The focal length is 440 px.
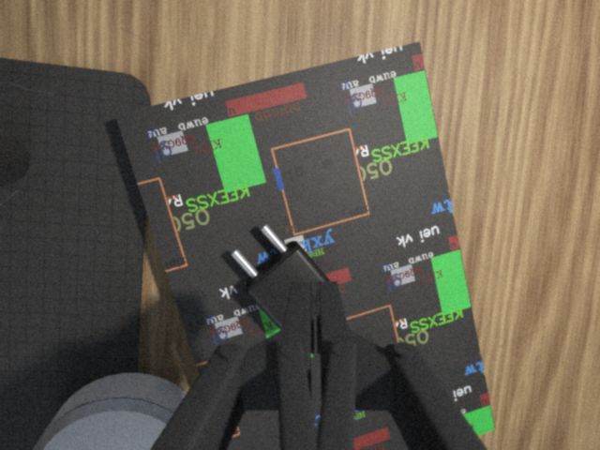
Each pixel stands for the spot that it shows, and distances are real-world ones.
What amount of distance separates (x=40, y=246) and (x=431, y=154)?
0.210m

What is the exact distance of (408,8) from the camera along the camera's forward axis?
0.239m

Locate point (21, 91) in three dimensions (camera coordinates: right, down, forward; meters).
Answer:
(-0.137, -0.065, 0.214)

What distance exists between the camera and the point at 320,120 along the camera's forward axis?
0.222 metres

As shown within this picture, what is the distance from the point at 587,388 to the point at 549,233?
0.112 metres

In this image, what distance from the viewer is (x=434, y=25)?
0.243 m

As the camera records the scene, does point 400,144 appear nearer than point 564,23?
Yes

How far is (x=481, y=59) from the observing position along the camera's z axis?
0.250 metres

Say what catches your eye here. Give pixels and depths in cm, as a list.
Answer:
- book (326, 194): 22.8 cm
- plug (278, 276): 21.0 cm

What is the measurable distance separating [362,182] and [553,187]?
0.128 meters

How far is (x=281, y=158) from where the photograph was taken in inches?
8.75

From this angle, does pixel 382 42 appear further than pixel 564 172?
No

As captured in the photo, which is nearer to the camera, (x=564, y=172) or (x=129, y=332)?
(x=129, y=332)

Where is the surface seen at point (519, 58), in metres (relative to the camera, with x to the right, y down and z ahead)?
(0.127, -0.096, 0.253)

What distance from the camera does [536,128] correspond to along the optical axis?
26.1cm

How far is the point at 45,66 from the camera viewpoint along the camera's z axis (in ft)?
0.703

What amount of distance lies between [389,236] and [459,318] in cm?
6.5

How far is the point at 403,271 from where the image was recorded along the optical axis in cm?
24.1
